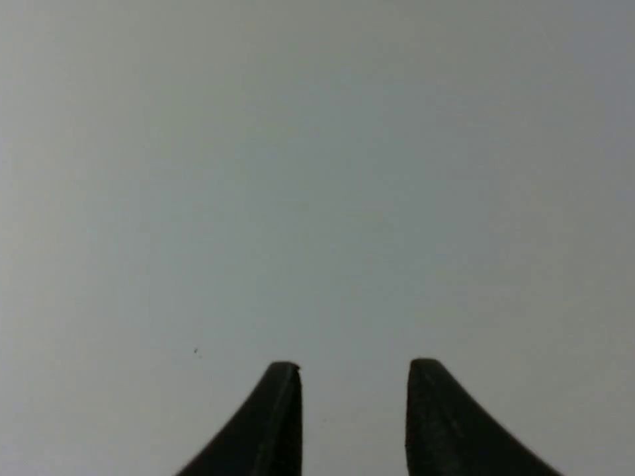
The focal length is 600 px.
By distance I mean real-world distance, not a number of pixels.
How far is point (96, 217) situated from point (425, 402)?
0.508m

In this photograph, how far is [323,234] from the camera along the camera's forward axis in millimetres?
531

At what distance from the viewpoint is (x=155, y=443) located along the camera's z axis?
0.584 m

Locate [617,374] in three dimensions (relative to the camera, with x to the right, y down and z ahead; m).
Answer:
(0.262, 0.119, 0.517)

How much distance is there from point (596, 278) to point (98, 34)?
1.564 feet

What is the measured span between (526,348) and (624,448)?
127 mm

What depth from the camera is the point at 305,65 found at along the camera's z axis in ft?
1.680

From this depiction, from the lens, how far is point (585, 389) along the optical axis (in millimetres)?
523

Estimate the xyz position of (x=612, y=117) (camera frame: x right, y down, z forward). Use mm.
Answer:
(243, -99, 491)

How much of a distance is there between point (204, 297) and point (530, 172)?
30.9cm

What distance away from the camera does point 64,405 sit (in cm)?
58.8

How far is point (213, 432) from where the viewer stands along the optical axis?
22.63 inches

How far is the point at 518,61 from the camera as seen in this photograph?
49.4cm

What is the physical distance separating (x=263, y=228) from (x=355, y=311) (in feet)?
0.366

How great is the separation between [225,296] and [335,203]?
0.133 m

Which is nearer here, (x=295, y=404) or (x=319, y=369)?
(x=295, y=404)

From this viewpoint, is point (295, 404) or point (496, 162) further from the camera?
point (496, 162)

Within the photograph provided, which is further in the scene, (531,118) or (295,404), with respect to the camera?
(531,118)

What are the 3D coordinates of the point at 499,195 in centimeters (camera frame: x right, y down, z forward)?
(15.5, -3.6, 50.9)

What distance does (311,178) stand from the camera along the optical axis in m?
0.525

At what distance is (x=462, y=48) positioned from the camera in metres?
0.497
